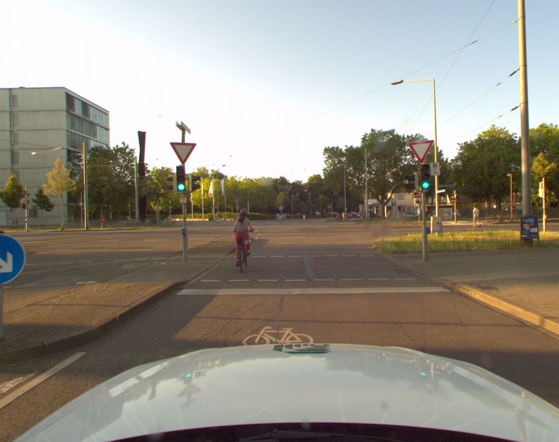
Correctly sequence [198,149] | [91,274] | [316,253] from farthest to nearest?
[316,253], [198,149], [91,274]

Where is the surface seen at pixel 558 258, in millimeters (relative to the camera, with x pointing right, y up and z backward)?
(8410, -1105, -10005)

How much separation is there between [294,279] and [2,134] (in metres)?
82.0

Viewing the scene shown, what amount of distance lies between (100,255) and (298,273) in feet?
33.5

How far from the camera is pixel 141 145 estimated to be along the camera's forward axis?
69322 mm

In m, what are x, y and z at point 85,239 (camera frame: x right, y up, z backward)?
(-12.95, -1.22, -23.92)

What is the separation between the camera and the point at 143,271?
10.3 meters

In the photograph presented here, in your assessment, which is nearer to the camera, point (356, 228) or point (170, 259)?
point (170, 259)

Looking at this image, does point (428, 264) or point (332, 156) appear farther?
point (332, 156)

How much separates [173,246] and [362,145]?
163ft

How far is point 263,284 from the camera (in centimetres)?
792

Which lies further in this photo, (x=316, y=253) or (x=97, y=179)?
(x=97, y=179)

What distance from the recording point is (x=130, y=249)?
1772cm

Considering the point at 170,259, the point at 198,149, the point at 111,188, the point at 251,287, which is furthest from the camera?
the point at 111,188

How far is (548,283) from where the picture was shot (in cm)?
649

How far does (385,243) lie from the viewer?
15.9 m

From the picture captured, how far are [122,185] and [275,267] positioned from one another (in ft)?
197

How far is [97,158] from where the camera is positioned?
61234mm

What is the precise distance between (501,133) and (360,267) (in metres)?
70.5

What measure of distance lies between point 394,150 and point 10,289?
59.5 metres

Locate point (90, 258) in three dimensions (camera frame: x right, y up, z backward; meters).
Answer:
(-7.65, -1.50, -14.49)

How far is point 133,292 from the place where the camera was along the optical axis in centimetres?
670

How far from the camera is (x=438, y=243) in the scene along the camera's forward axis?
14824 mm
